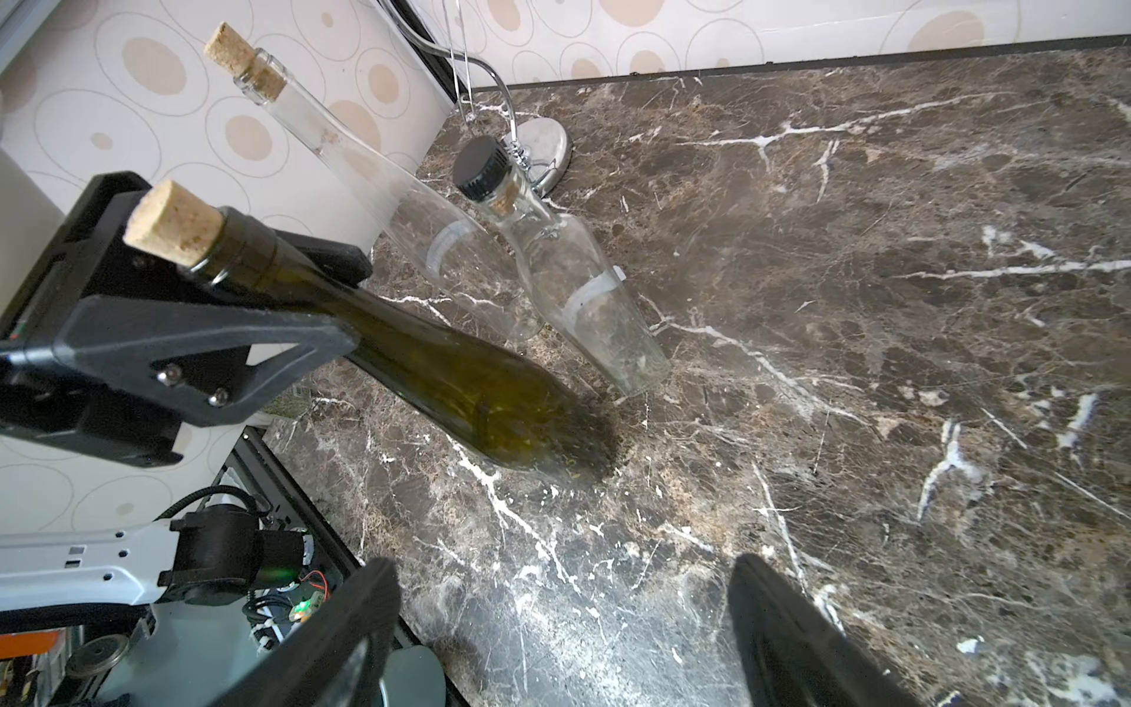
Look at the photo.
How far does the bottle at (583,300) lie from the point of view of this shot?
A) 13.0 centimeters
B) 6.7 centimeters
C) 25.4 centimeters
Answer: C
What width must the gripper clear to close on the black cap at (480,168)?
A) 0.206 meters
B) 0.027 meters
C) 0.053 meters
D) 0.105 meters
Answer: B
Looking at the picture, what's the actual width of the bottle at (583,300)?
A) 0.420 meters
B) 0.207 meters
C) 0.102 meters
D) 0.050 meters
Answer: D
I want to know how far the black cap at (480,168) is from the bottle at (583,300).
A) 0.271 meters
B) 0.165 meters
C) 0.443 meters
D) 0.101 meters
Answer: D
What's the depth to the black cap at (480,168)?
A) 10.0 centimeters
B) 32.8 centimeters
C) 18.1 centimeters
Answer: C
